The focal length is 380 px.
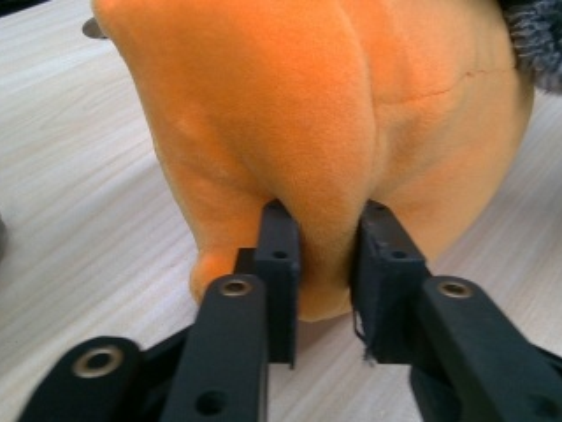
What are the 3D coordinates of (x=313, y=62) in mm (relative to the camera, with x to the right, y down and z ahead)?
(6, -27, 68)

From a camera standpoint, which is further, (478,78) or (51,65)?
(51,65)

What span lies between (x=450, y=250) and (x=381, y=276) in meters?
0.106

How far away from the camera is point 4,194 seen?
194 mm

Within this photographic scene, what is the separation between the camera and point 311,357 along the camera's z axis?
0.451 ft

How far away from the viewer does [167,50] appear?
73 mm

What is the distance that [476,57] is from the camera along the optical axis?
111mm

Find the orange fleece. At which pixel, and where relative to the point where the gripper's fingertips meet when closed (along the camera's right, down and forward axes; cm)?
[332, 132], offset (-0.3, -2.2, -4.1)

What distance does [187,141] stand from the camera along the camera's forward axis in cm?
8.2

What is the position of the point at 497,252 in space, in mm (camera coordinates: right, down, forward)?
(94, 18, 161)

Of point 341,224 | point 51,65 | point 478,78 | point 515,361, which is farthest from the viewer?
point 51,65

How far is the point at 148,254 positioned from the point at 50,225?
5.3 centimetres

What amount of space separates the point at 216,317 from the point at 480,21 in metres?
0.113

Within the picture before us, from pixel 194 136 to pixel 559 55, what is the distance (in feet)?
0.405

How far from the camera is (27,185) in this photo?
7.77 inches

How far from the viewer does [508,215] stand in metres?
0.172

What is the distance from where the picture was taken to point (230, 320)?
0.202 feet

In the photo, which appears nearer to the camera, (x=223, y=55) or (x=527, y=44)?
(x=223, y=55)
